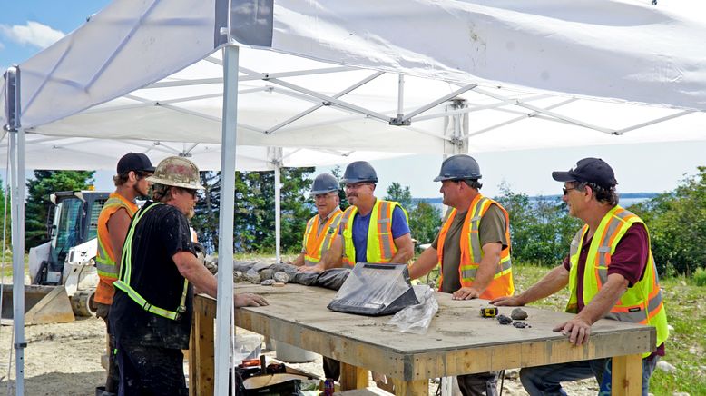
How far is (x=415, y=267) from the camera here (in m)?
5.30

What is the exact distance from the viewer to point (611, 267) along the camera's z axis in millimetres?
3486

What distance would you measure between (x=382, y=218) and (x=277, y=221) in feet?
18.0

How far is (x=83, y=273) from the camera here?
11977 mm

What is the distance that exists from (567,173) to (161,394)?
2436mm

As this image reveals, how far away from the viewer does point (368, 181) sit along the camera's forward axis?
5945 mm

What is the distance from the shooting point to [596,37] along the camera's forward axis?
10.2 ft

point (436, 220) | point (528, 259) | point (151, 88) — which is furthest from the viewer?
point (436, 220)

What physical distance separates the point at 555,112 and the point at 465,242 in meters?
2.49

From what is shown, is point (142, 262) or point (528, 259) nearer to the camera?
point (142, 262)

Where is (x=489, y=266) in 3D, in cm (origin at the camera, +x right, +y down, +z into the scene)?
(86, 43, 462)

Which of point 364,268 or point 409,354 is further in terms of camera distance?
point 364,268

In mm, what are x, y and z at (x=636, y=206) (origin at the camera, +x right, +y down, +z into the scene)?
(8629, 262, 22312)

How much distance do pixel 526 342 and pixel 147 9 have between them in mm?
2269

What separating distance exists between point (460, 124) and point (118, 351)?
4.32 m

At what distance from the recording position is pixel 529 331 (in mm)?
3178

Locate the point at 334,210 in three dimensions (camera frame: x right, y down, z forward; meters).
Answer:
(-0.18, 0.12, 7.16)

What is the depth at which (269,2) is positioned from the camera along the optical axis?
2781mm

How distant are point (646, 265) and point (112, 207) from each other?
343cm

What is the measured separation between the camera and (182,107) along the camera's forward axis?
7.40 metres

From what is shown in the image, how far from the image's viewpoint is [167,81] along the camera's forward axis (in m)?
6.15

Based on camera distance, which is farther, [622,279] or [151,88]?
[151,88]

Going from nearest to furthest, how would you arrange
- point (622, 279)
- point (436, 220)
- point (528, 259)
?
1. point (622, 279)
2. point (528, 259)
3. point (436, 220)
